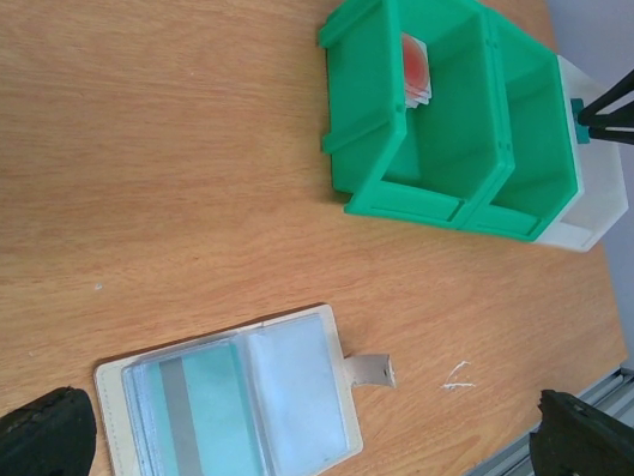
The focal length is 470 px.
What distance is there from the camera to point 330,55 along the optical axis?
0.37 metres

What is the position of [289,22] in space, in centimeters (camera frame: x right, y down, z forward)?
(-2.1, -16.5, 36.1)

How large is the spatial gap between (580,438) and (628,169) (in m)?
0.69

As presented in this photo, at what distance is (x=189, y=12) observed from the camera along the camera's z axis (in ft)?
1.01

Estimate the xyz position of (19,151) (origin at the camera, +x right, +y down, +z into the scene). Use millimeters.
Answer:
(-149, -43, 231)

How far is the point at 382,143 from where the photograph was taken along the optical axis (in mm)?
302

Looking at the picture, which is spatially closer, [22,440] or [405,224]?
[22,440]

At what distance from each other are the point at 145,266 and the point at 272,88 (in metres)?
0.16

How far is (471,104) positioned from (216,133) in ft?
0.69

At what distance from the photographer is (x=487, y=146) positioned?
364 mm

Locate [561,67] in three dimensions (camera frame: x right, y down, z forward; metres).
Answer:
(0.241, -0.167, 0.467)

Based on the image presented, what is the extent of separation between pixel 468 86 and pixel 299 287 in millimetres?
218

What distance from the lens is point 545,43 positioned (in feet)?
2.14

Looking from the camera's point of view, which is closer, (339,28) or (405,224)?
(339,28)

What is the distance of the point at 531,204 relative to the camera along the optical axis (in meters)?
0.46

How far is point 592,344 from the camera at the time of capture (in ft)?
1.88

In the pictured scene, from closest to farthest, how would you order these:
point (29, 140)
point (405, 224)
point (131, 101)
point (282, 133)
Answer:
point (29, 140), point (131, 101), point (282, 133), point (405, 224)

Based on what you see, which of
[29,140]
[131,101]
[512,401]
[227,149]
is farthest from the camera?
[512,401]

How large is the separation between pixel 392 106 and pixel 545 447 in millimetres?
241

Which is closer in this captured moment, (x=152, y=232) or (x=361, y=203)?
(x=152, y=232)

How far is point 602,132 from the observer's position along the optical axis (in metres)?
0.50

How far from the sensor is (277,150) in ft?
1.08

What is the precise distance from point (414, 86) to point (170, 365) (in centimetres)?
29.4
